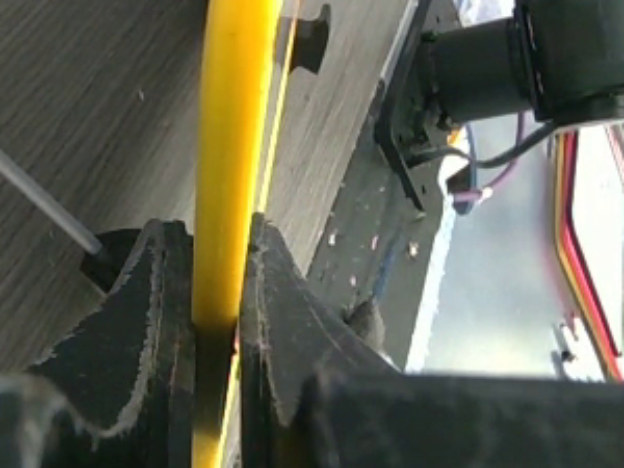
deeper of the spot at pixel column 379, row 42 and the spot at pixel column 100, row 138 - The spot at pixel column 379, row 42.
deeper of the spot at pixel column 452, row 350 and the spot at pixel column 15, row 119 - The spot at pixel column 452, row 350.
deeper of the spot at pixel column 390, row 267 and the spot at pixel column 602, row 433 - The spot at pixel column 390, row 267.
